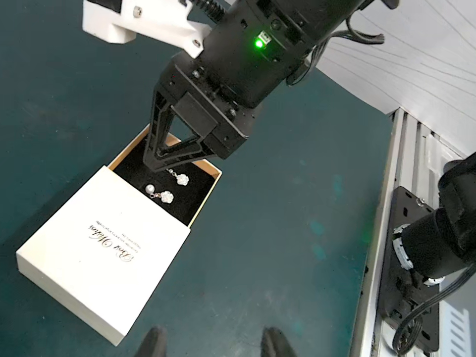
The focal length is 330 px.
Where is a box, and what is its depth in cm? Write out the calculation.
Pixel: (99, 254)
Endpoints: (79, 189), (171, 261)
Apparent size = sqrt((171 - 79)**2 + (261 - 189)**2) = 117 px
Actual size ~ 8.8 cm
Distance from the camera = focal length * actual size / apparent size = 330 * 8.8 / 117 = 24.8 cm
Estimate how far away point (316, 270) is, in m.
0.346
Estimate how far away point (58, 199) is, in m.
0.286
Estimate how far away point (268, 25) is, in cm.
18.2
